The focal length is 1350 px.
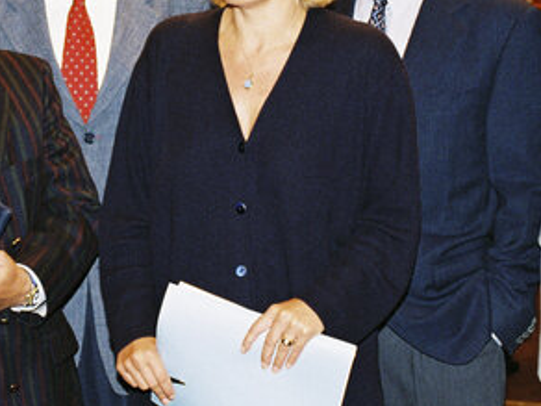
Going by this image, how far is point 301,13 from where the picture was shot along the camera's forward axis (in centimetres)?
246

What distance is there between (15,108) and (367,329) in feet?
2.73

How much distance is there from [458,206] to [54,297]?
80 centimetres

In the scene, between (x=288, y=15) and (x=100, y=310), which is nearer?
(x=288, y=15)

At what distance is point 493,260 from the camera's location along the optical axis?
2.74 m

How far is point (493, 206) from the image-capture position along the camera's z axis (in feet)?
9.04

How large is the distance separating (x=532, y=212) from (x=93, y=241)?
863 mm

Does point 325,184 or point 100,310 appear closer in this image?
point 325,184

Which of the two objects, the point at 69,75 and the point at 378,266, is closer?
the point at 378,266

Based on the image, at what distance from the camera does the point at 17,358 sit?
2.54m

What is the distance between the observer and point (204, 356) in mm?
2286

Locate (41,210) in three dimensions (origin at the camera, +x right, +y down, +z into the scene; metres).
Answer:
(-0.46, 0.02, 2.68)

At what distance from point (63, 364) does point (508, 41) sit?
108 cm

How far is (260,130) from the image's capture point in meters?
2.34

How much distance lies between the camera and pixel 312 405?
7.44 feet

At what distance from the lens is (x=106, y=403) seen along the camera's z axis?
9.50 ft

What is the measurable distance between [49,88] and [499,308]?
99cm

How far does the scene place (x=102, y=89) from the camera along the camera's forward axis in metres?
3.02

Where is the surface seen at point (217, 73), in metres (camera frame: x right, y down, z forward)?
(-0.09, -0.23, 2.41)

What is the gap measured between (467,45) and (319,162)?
1.72 ft

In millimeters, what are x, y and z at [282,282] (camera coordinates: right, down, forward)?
(19, 135, 2332)
